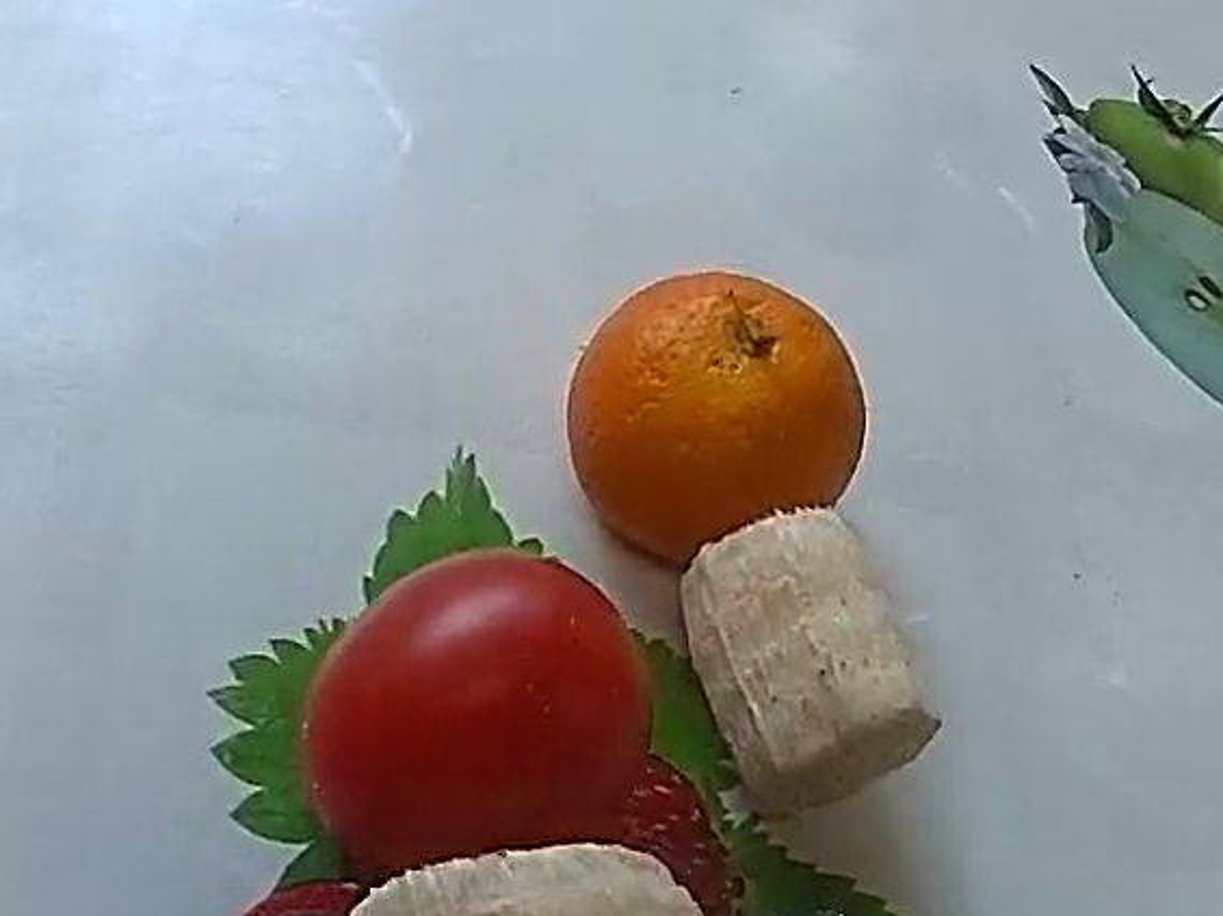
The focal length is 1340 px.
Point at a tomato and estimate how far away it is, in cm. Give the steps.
Location: (470, 715)
Opposite edges: (302, 738), (640, 674)
Size in the image = sqrt((640 - 302)^2 + (738 - 674)^2) = 344 px
Actual size: about 3.2 cm
Distance from the camera = focal length * actual size / size in the image = 1340 * 3.2 / 344 = 12.5 cm
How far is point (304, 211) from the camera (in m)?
0.18
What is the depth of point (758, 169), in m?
0.21
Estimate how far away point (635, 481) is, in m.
0.15
